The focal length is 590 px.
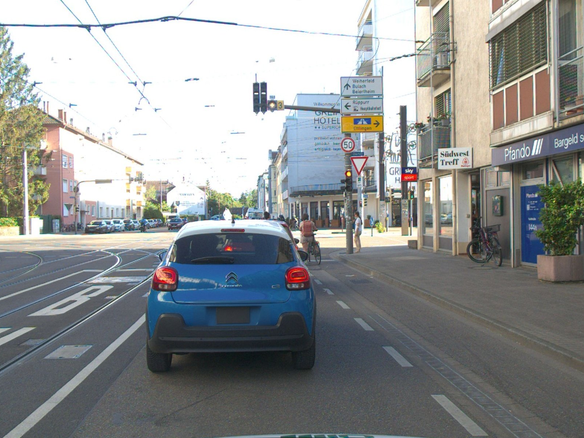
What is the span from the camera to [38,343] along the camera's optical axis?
730 centimetres

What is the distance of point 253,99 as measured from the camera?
22.9 m

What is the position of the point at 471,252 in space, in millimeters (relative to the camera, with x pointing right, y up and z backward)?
(5033, -899, -16539)

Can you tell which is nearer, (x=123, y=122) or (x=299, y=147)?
(x=123, y=122)

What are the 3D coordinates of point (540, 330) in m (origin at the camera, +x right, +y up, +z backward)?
(3.09, -1.32, -7.31)

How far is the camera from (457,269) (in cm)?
1468

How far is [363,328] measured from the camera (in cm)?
829

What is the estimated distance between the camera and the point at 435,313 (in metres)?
9.26

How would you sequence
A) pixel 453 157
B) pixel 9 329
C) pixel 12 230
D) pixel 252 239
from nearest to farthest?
pixel 252 239, pixel 9 329, pixel 453 157, pixel 12 230

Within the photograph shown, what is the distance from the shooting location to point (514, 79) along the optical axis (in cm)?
1367

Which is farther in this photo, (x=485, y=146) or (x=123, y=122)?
(x=123, y=122)

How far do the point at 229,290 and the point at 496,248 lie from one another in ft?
37.5

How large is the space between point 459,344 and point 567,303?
2.76 meters

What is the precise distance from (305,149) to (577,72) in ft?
208

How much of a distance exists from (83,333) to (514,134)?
1023cm

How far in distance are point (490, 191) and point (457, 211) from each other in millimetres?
2396

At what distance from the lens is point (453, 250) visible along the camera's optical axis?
19065mm

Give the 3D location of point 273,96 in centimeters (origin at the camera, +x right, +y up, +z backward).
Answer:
(-75, 461, -2316)

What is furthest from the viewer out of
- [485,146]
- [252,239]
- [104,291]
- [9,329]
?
[485,146]

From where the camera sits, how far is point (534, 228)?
46.4 feet

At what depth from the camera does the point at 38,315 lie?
9.37 metres

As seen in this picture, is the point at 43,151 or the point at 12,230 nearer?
the point at 12,230

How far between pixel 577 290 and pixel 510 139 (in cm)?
463
